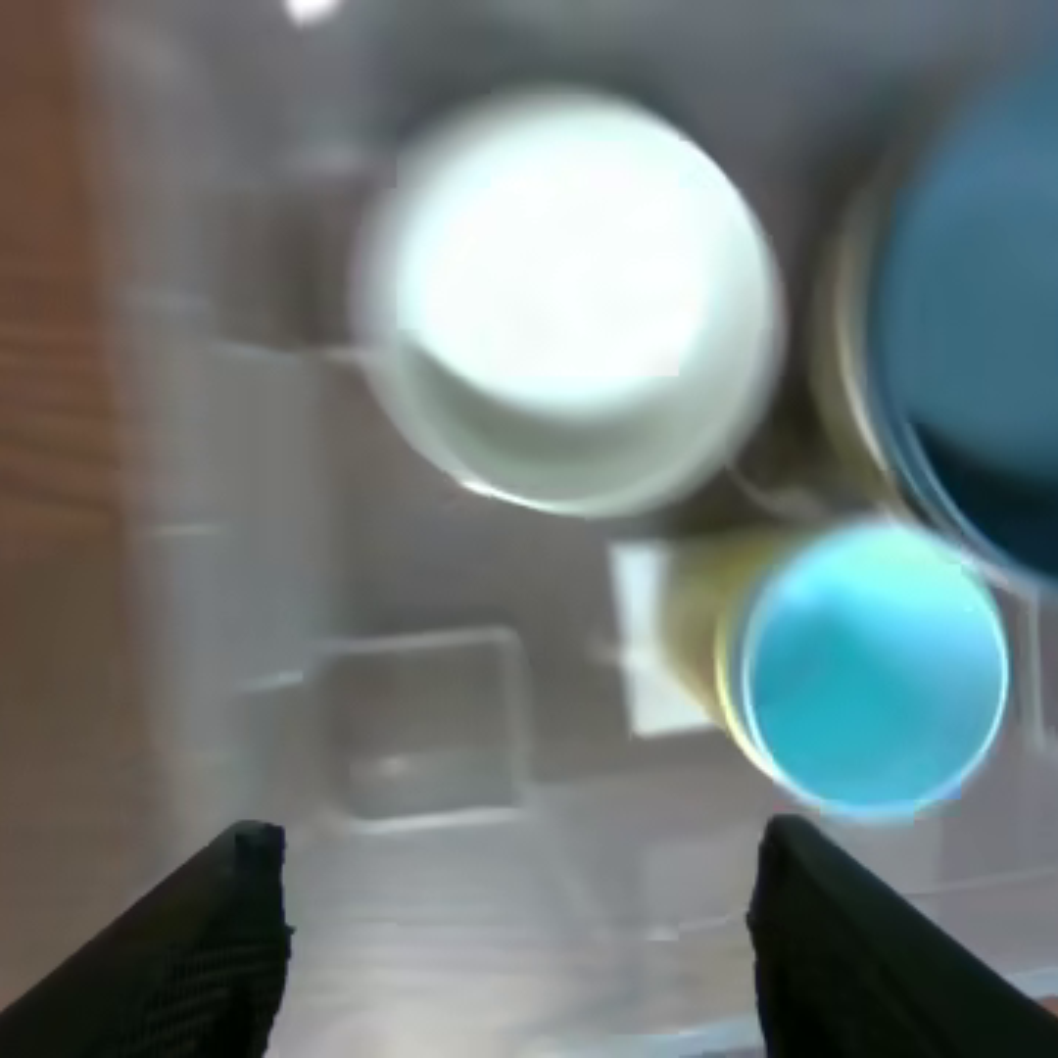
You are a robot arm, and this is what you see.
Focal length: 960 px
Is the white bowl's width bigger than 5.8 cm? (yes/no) Yes.
